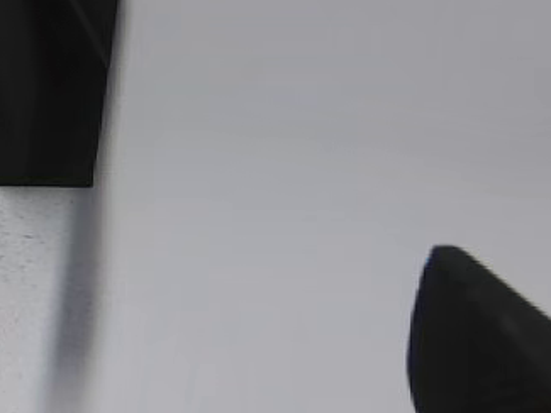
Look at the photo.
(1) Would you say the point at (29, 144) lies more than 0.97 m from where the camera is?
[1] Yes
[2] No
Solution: 2
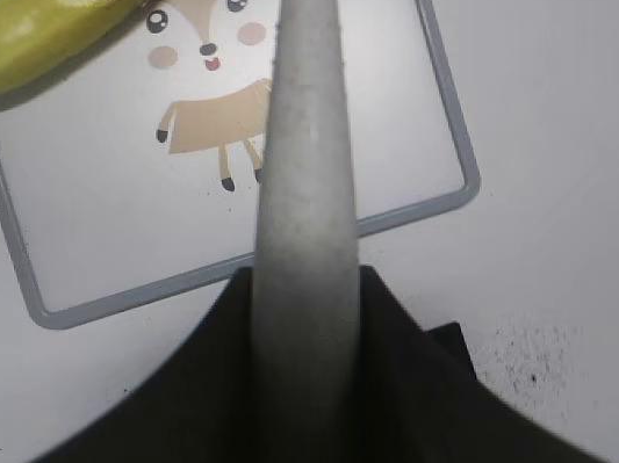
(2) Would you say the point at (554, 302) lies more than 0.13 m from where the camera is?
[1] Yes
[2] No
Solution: 1
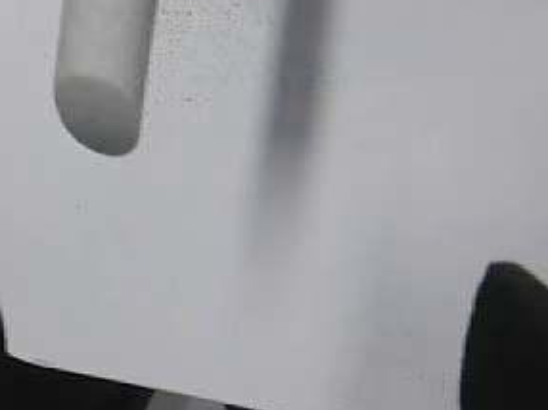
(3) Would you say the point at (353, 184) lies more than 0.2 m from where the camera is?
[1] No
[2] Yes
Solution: 2
